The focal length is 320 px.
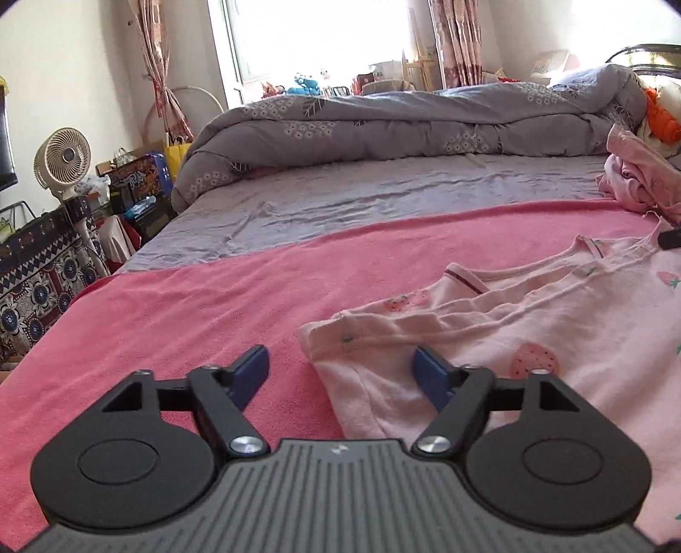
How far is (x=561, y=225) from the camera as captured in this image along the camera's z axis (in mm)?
339

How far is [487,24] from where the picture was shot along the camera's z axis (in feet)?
5.715

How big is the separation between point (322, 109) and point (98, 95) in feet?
6.390

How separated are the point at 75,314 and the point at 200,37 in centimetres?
249.0

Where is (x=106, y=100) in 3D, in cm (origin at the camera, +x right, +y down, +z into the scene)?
(-170.8, -127.1, 154.8)

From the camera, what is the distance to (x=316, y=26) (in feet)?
7.310

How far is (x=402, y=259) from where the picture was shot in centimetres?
31.5

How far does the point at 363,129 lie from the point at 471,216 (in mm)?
543

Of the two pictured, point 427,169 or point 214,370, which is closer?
point 214,370

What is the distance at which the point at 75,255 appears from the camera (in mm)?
1029

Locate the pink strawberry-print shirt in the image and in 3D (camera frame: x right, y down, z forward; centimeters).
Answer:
[532, 340], at (10.5, 3.6, 15.1)

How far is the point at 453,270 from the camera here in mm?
228

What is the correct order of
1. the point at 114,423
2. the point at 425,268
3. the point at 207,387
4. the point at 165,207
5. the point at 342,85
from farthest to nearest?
the point at 342,85, the point at 165,207, the point at 425,268, the point at 207,387, the point at 114,423

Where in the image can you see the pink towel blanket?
(192,306)

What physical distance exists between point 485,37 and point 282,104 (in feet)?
6.939

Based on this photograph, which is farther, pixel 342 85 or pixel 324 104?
pixel 342 85

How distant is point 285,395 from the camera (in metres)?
0.175

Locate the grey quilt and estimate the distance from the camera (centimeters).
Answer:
(404,123), 80.9 centimeters

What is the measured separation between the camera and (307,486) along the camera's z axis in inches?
1.81

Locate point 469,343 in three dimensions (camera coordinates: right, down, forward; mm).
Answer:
(68, 36, 157)
